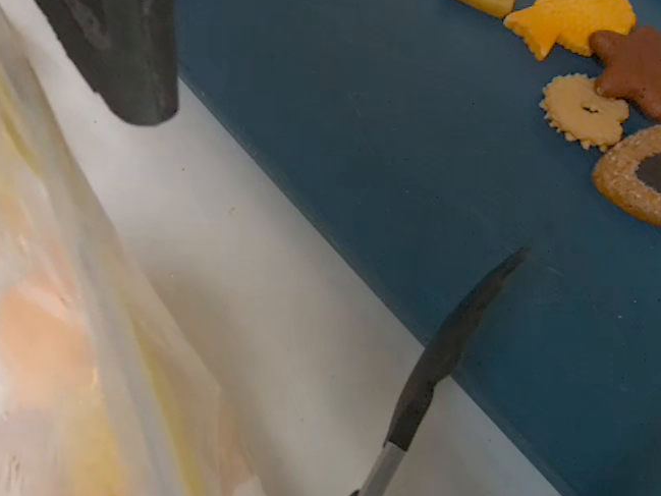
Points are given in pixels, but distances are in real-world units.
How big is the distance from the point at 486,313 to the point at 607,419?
0.060 metres

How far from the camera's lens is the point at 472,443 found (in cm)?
29.0

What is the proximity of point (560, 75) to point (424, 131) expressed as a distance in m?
0.082

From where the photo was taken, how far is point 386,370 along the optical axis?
0.963 feet

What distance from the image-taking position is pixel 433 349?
29.8 cm

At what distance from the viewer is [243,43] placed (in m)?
0.346

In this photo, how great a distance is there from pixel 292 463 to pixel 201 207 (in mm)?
111

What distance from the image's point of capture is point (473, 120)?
35.7cm

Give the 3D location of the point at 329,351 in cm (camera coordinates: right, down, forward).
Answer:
(-0.3, 4.0, 29.0)

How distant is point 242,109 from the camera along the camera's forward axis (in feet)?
1.078

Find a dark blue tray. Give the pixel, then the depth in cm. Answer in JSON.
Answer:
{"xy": [376, 78], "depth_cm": 35.4}

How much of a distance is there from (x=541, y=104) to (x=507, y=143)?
0.097 feet

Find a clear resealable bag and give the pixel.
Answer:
(78,396)

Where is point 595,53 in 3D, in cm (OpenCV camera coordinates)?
(13.3, -9.6, 39.1)

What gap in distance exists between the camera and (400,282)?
12.14 inches

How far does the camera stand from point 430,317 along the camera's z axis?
1.001 feet
